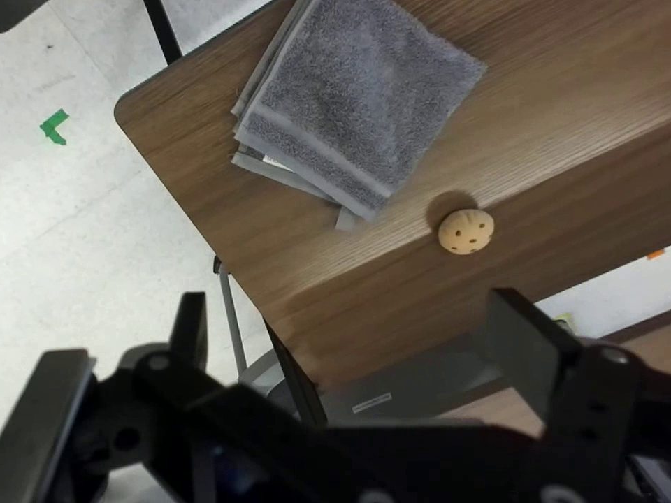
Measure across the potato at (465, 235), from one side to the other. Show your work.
True span ≈ 5.0 cm
Edges: (463, 209), (468, 254)
Span in the image = sqrt((468 - 463)^2 + (254 - 209)^2) = 45 px
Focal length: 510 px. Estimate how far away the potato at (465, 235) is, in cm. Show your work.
Distance = focal length * true span / span in the image = 510 * 5.0 / 45 = 56.7 cm
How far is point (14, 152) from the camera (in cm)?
125.8
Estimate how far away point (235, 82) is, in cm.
46.1
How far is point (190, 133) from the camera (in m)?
0.487
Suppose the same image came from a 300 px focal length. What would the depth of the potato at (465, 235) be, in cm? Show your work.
Distance = focal length * true span / span in the image = 300 * 5.0 / 45 = 33.3 cm
